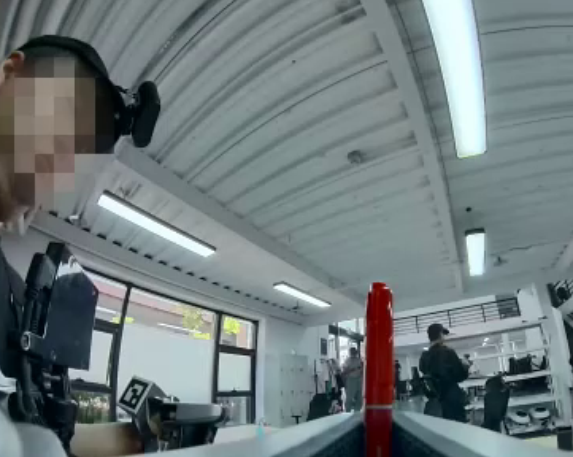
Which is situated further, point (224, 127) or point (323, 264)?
point (323, 264)

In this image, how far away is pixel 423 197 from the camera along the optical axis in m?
2.04

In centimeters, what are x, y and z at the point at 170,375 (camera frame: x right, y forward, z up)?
(-201.7, 348.4, -215.6)

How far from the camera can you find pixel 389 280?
11.554 feet

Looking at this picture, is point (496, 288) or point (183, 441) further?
point (496, 288)

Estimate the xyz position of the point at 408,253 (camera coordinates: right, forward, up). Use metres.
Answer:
(1.548, 2.816, -0.270)

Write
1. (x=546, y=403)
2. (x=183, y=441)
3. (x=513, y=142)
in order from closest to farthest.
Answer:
1. (x=183, y=441)
2. (x=513, y=142)
3. (x=546, y=403)

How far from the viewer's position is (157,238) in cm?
313.3

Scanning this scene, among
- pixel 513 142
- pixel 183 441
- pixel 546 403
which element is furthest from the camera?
pixel 546 403

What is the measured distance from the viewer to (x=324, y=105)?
1.57 meters

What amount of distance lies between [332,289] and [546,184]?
124.03 inches

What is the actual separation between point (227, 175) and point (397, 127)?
1407 millimetres

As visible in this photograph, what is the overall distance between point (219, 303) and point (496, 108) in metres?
4.74

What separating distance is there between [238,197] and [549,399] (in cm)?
490.6

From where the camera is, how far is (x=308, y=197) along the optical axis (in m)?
2.30

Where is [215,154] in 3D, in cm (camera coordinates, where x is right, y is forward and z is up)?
(-57.3, 203.6, 58.4)

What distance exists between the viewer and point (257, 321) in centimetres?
500.7

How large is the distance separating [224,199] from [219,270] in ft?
5.40

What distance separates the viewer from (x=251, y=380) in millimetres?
4338

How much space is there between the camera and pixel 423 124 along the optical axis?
1.30 m

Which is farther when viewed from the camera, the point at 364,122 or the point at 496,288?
the point at 496,288

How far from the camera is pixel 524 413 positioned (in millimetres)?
1605

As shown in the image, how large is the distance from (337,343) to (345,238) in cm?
376.7
